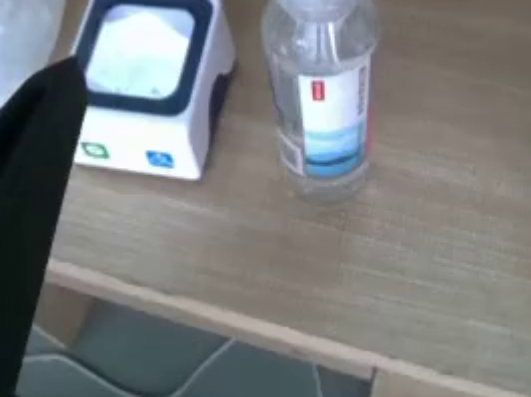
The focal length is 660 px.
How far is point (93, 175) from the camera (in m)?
0.454
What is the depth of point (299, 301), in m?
0.405
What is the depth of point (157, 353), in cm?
99.5
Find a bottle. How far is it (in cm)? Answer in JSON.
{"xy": [321, 17], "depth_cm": 28.7}
